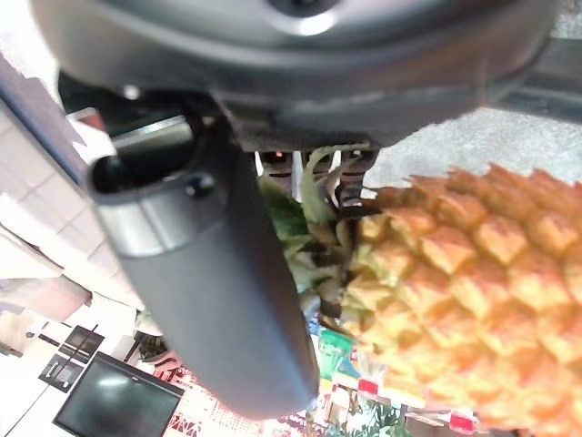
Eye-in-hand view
distance camera pixel (499,421)
(in cm) Roughly is fine.
Approx. 9 cm
Please tell me the depth of pixel (229,332) as seen from the camera. (in cm) Roughly is fine.
Approx. 6 cm
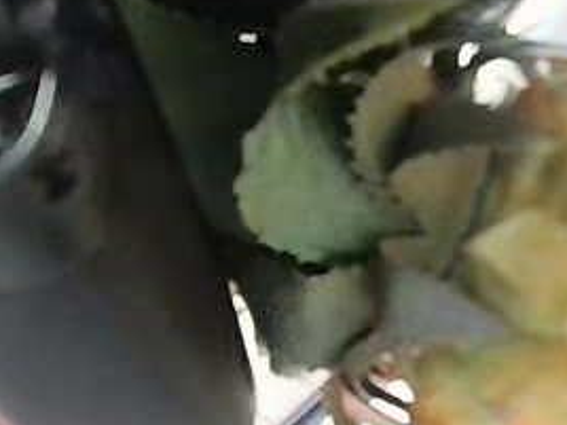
distance camera pixel (345,104)
(in cm) Roughly is fine.
Approx. 7 cm
Please tell me the depth of pixel (149,119) as seen from the camera. (in cm) Roughly is fine.
Approx. 6 cm
